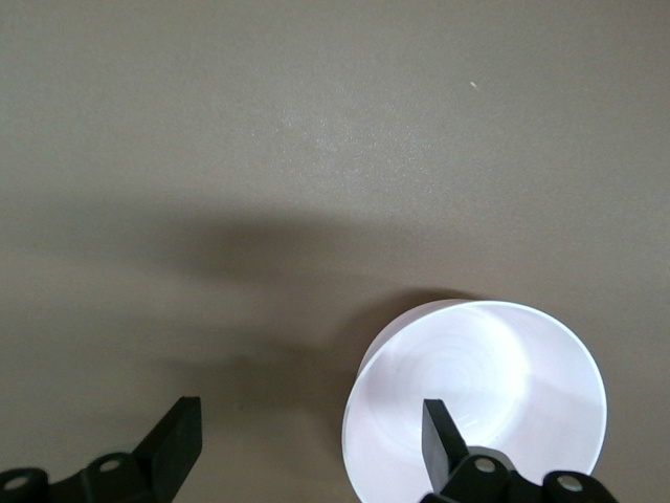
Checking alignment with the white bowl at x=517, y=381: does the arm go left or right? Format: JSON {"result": "right"}
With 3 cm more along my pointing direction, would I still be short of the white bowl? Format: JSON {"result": true}
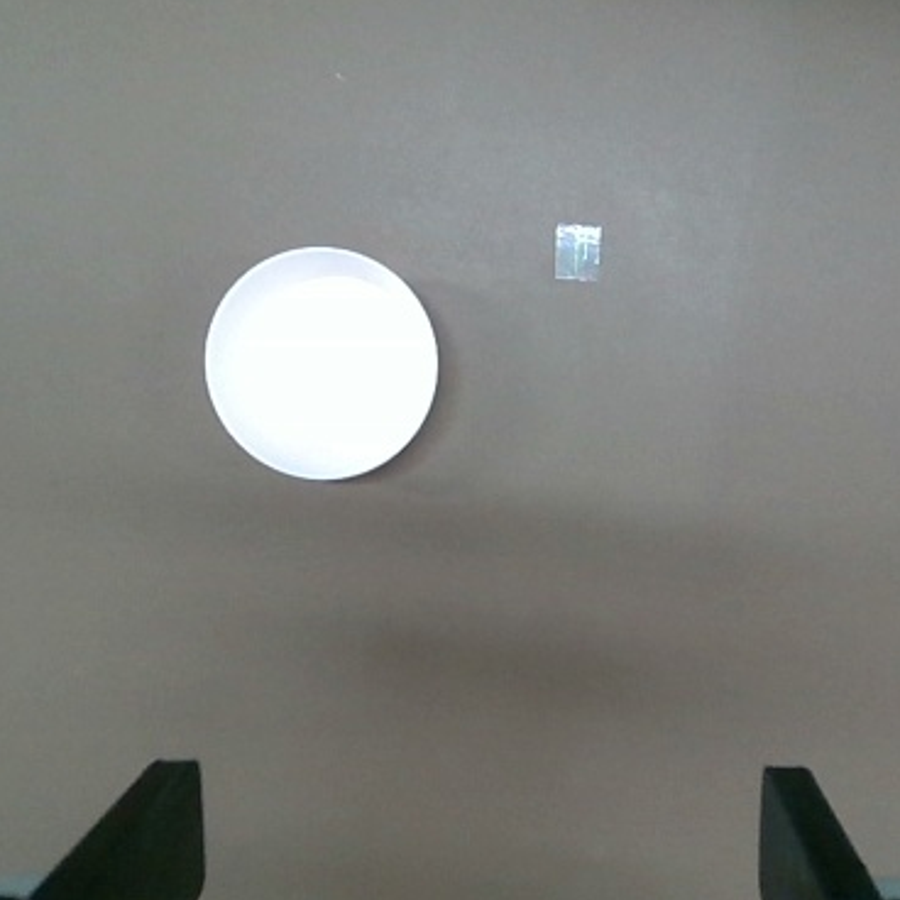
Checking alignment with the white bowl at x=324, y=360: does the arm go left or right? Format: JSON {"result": "left"}
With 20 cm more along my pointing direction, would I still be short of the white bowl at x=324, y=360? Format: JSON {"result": true}
